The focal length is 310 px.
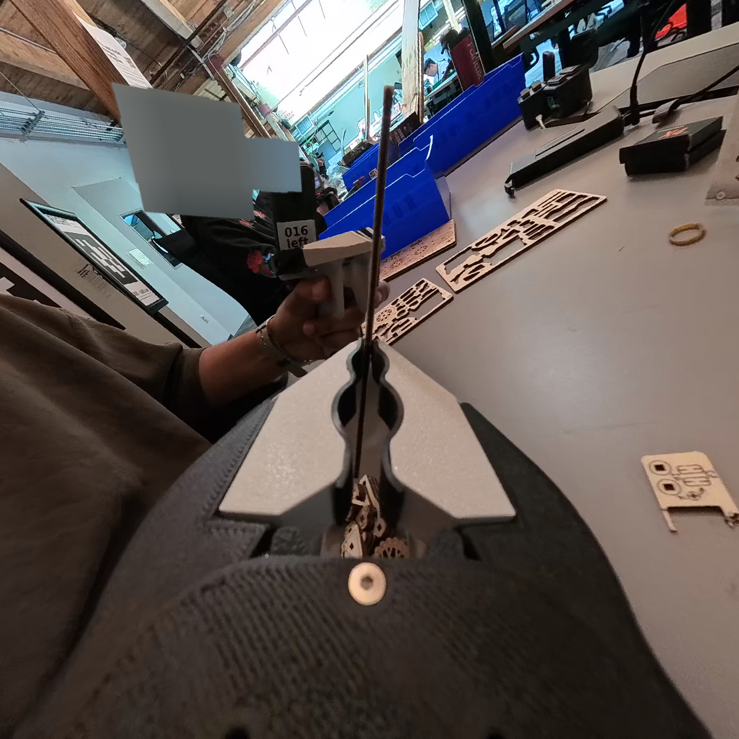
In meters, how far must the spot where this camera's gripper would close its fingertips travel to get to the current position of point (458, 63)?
1.142

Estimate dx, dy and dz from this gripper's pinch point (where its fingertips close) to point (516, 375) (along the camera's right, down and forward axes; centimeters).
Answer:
(10.6, 1.9, 7.0)

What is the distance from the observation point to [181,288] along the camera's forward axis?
417.8cm

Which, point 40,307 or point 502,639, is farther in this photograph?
point 40,307

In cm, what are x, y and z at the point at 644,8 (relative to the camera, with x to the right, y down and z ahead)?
(132.7, -174.1, 149.6)

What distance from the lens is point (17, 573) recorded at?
0.186 metres

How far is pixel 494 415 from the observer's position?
0.693 feet

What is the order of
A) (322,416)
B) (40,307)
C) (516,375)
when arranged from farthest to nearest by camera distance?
1. (40,307)
2. (516,375)
3. (322,416)

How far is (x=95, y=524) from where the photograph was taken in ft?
0.755

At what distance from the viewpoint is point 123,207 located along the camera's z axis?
397.9 centimetres

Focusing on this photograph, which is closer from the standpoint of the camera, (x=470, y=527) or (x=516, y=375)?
(x=470, y=527)

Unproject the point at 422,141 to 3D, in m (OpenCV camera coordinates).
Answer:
(0.126, -0.539, 0.733)

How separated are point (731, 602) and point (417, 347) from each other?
248 mm

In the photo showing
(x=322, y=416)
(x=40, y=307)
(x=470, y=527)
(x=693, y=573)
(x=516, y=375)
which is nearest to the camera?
(x=470, y=527)

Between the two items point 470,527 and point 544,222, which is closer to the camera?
point 470,527

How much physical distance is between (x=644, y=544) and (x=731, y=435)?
6.2 centimetres

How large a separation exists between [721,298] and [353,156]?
2569mm

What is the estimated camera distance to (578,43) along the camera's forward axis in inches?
19.92

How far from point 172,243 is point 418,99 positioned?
3.299 feet

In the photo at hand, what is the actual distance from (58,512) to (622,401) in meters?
0.370

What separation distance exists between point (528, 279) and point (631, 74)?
1.698 feet

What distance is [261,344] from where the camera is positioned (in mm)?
347

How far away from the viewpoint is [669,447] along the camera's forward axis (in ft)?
0.471

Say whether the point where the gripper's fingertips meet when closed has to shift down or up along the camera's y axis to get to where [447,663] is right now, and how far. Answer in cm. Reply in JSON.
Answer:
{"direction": "down", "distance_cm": 5.4}

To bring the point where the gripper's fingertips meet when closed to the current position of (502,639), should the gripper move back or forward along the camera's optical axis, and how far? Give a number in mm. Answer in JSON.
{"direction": "back", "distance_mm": 109}

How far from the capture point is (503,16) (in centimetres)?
362.3

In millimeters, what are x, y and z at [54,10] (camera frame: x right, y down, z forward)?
(-1323, -1505, 1300)
